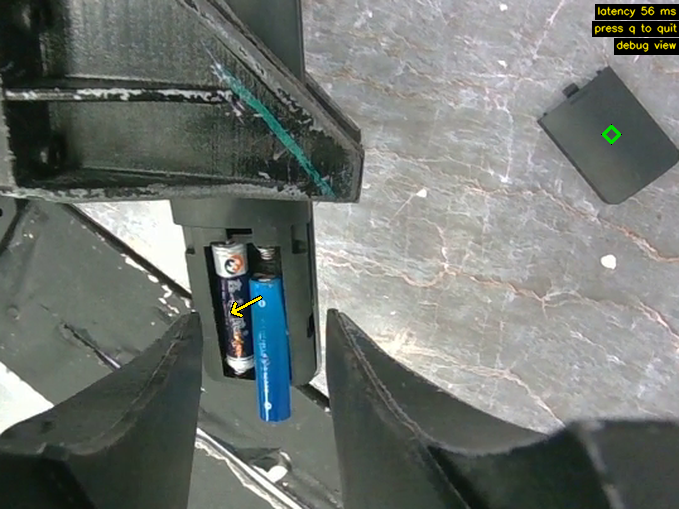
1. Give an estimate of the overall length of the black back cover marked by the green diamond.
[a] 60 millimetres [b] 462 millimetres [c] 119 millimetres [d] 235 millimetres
[a]
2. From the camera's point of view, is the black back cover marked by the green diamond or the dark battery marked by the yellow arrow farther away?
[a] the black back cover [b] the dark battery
[a]
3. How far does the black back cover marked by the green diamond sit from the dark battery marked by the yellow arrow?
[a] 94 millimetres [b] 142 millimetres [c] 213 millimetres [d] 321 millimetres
[c]
